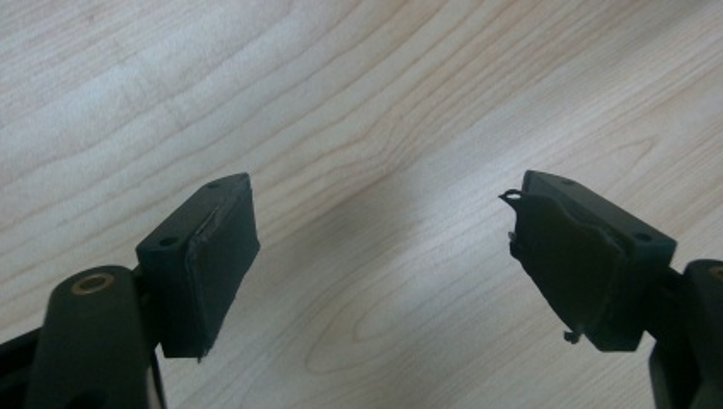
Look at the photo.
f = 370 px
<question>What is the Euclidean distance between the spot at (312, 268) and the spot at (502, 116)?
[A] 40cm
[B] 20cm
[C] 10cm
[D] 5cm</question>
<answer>C</answer>
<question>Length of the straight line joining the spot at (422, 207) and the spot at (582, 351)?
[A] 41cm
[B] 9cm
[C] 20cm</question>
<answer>B</answer>
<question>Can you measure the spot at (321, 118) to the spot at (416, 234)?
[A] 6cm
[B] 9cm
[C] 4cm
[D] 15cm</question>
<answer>A</answer>
